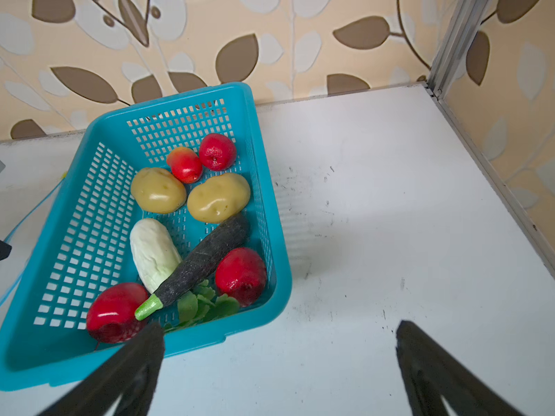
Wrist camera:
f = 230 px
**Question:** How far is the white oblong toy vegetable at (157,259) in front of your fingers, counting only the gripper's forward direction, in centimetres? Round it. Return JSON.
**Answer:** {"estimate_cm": 17}

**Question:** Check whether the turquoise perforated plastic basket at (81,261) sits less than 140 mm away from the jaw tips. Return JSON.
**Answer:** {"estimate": false}

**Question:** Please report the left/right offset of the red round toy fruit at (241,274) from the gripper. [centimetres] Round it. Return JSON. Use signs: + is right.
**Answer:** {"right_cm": -4}

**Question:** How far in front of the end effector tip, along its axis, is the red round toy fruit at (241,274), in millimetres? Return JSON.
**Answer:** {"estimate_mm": 134}

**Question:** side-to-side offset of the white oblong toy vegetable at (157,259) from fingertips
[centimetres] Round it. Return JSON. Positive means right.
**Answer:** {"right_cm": -15}

